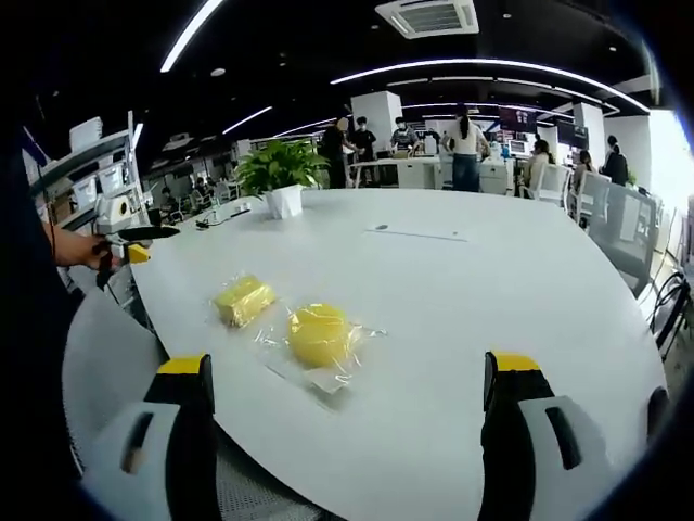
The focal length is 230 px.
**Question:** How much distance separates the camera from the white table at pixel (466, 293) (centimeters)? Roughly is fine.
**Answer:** The white table at pixel (466, 293) appears at a camera distance of 34 centimeters.

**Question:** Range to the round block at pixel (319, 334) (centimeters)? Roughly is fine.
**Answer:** The distance from the camera to the round block at pixel (319, 334) comes out to 26 centimeters.

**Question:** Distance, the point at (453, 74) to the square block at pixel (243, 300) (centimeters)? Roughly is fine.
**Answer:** The square block at pixel (243, 300) lies at a distance from the point at (453, 74) of about 519 centimeters.

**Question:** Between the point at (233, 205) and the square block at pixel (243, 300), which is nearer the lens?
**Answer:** Between the point at (233, 205) and the square block at pixel (243, 300), the nearer to the camera turns out to be the square block at pixel (243, 300).

